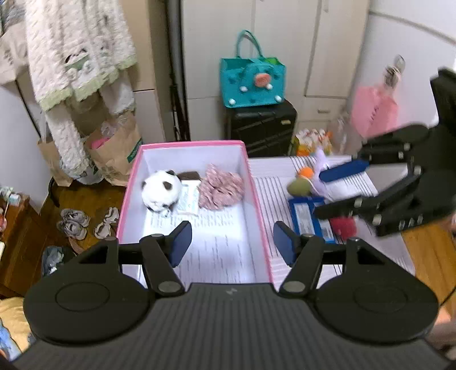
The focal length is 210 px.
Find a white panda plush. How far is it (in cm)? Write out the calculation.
Location: (161, 189)
Endpoints: (144, 205), (178, 177)
Apparent span = √((178 - 144)² + (205 - 177)²) = 44 px
Real span ≈ 8.0 cm
Depth = focal length · real span / apparent span = 210 · 8.0 / 44 = 38.2 cm
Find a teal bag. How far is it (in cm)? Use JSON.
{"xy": [252, 82], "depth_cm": 85.4}
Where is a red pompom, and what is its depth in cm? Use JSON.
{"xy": [343, 226], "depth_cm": 35.4}
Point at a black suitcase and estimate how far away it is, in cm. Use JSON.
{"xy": [261, 128], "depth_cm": 97.5}
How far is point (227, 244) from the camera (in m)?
0.361
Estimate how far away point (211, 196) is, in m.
0.393
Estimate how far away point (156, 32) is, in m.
0.871
